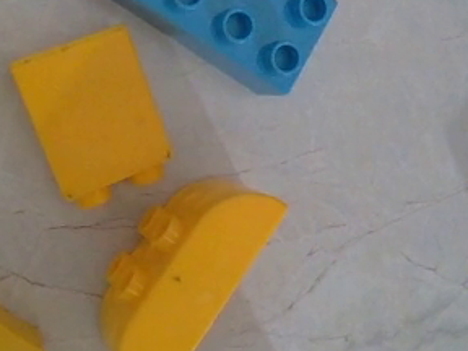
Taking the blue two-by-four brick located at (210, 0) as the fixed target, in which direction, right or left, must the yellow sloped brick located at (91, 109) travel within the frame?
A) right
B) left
A) right
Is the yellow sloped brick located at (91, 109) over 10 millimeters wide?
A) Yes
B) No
A) Yes
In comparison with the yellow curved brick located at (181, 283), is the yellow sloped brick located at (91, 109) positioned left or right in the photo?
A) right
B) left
B) left
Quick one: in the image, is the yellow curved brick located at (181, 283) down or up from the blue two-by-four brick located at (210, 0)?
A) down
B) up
A) down
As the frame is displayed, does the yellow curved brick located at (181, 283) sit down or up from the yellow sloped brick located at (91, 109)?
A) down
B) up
A) down
